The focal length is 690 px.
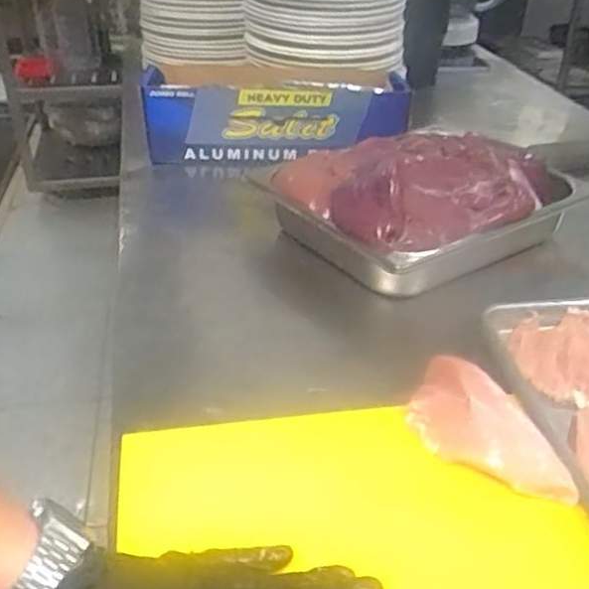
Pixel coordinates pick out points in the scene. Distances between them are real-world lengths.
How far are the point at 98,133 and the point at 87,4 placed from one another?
48.1 cm

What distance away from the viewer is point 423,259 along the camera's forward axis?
2.113ft

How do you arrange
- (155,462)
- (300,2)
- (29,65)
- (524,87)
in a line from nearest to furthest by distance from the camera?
1. (155,462)
2. (300,2)
3. (524,87)
4. (29,65)

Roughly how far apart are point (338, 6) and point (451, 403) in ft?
2.490

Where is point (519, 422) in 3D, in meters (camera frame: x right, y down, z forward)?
(0.160, 0.091, 0.491)

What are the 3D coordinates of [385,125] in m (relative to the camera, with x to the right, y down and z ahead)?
(0.128, -0.236, 0.965)

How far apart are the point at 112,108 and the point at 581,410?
235.3cm

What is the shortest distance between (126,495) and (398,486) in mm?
199

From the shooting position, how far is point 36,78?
8.262ft

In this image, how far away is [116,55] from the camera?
106.93 inches

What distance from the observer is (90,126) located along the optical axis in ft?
9.016

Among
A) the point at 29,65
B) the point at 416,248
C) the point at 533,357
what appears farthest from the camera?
the point at 29,65

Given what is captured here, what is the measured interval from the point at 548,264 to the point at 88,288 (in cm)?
163.0

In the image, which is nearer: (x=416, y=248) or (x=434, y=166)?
(x=416, y=248)

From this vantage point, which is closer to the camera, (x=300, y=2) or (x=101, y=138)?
(x=300, y=2)

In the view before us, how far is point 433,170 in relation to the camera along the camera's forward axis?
29.36 inches

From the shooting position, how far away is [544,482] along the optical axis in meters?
0.468

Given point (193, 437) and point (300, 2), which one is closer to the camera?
point (193, 437)

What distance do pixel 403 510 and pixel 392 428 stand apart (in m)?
0.059

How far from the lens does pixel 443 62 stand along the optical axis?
149.6 centimetres

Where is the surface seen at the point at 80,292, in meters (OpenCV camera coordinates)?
(-0.657, -0.006, 2.134)

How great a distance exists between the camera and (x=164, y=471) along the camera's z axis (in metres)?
0.522

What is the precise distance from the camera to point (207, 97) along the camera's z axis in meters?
0.930
